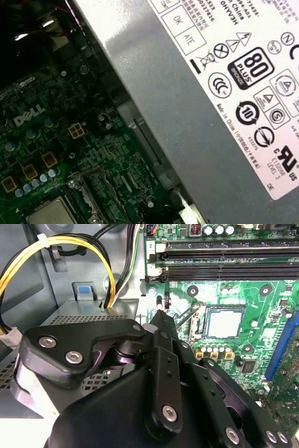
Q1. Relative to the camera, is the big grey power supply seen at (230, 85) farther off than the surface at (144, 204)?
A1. no

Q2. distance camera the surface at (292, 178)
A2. ~3.0 inches

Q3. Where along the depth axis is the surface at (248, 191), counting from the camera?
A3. ~2.9 inches

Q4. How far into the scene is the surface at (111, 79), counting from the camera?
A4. ~8.7 inches

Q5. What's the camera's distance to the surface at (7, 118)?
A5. ~8.3 inches

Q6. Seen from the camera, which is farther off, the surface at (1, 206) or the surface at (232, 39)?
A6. the surface at (1, 206)

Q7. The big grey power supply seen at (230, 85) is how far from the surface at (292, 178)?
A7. ~1.3 inches

